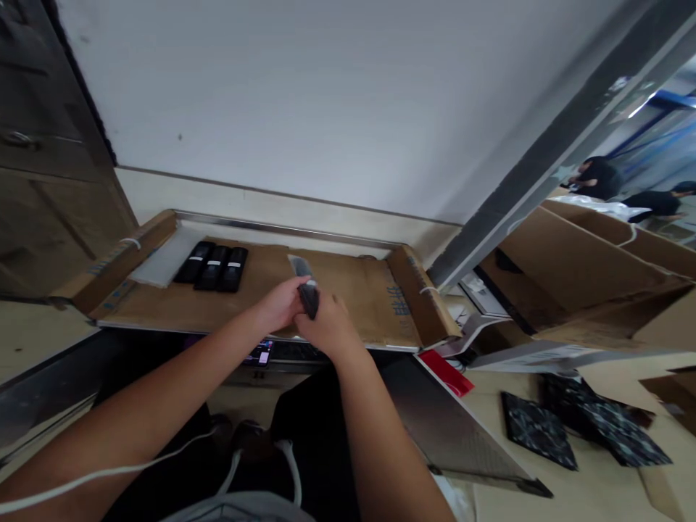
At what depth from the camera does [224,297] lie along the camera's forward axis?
0.438 meters

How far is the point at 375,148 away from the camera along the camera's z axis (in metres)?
0.466

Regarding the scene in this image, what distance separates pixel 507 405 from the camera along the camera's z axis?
120.0 cm

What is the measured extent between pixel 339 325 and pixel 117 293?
0.397 m

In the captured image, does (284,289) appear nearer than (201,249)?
Yes

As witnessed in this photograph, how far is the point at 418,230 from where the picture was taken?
652 millimetres

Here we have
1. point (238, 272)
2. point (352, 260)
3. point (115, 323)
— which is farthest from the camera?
point (352, 260)

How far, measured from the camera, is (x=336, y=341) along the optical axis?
0.302m

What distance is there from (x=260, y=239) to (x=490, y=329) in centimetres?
142.5

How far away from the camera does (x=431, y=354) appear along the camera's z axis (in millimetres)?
932

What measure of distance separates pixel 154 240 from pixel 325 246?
0.419m

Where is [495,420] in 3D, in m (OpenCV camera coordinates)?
(0.620, 0.907, 1.116)

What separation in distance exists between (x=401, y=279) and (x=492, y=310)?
0.237 metres

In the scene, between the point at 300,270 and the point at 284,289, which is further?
the point at 300,270

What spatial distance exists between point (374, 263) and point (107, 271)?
57.9 cm

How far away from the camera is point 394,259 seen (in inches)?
26.21

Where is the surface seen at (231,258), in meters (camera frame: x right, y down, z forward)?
(-0.278, -0.009, 0.508)

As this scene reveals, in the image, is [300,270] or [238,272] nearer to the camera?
[300,270]

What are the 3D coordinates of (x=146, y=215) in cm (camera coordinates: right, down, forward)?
(-51.5, -15.6, 50.9)

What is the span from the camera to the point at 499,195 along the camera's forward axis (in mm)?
472

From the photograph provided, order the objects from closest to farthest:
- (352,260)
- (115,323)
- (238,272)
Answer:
(115,323)
(238,272)
(352,260)

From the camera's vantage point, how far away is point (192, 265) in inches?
17.95

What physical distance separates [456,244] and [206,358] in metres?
0.532
